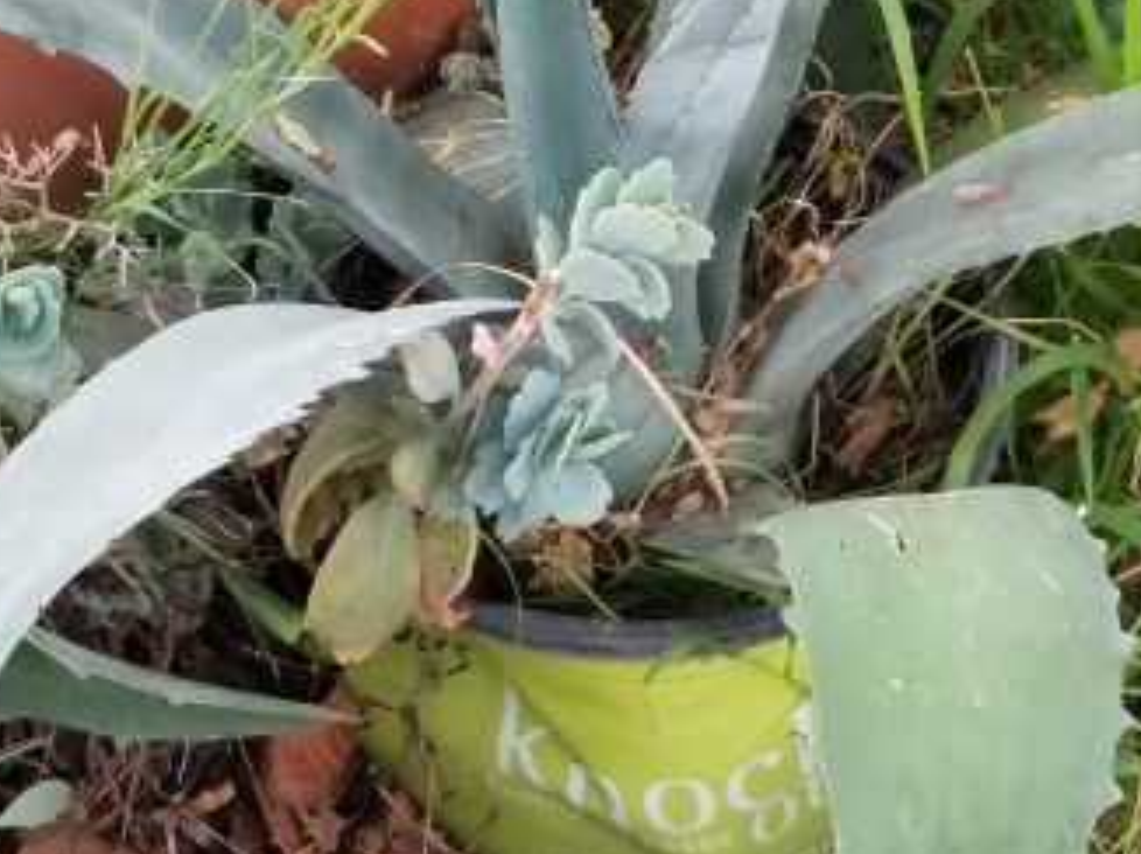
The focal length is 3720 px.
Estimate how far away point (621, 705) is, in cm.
133.7
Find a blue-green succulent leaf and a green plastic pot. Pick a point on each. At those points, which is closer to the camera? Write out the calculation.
Blue-green succulent leaf: pixel (5, 600), depth ≈ 102.8 cm
Green plastic pot: pixel (614, 764), depth ≈ 136.2 cm
Compare the depths: 102.8 < 136.2
Answer: blue-green succulent leaf
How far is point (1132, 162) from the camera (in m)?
1.270
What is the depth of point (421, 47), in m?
1.484
